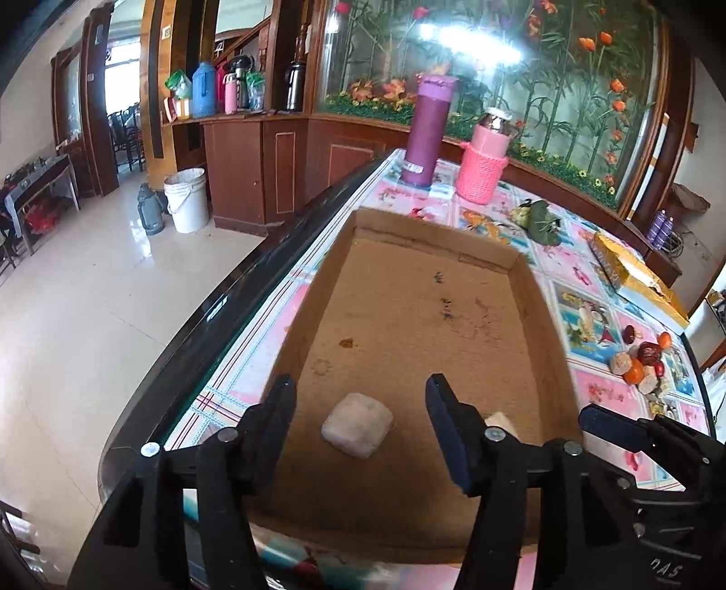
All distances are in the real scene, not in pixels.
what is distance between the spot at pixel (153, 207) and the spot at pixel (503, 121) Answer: It comes to 1937 mm.
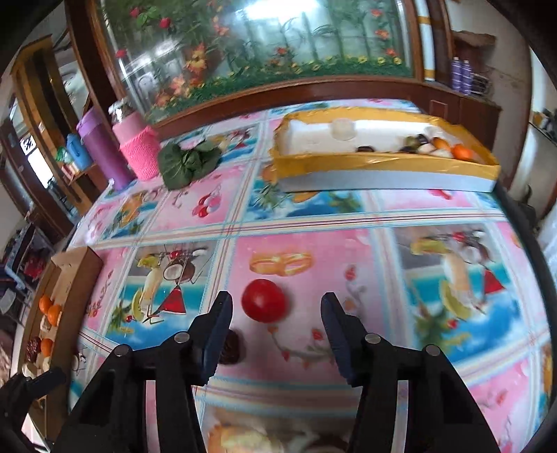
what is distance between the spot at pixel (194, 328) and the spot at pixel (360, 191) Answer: It comes to 205 mm.
